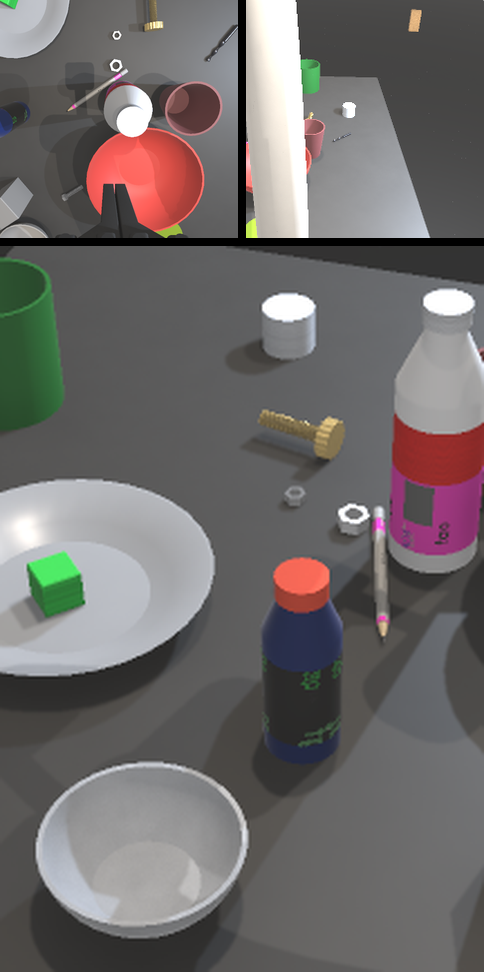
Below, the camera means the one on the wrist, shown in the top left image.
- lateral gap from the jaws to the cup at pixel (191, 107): Right: 154 mm
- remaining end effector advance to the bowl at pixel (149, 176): 258 mm
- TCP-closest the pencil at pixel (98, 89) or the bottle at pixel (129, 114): The bottle
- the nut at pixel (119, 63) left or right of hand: Right
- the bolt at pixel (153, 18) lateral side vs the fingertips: Right
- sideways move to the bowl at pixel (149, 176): Right: 95 mm
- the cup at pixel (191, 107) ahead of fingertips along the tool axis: 252 mm
